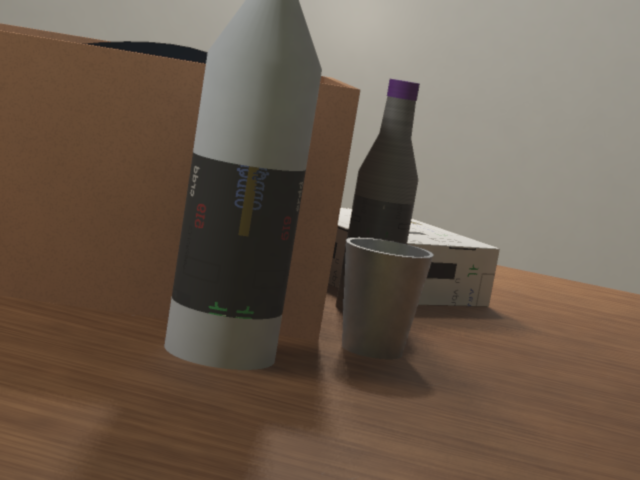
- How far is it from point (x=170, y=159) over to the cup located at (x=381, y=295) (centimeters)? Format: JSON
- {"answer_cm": 21.1}
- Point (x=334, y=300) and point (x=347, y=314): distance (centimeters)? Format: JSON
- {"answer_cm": 20.4}
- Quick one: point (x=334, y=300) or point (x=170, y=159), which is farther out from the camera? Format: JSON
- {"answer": "point (x=334, y=300)"}
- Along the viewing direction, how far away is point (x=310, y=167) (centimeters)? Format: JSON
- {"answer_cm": 102.6}
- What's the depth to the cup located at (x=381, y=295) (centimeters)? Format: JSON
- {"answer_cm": 100.9}
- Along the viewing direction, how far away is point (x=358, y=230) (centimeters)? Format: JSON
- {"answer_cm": 117.5}
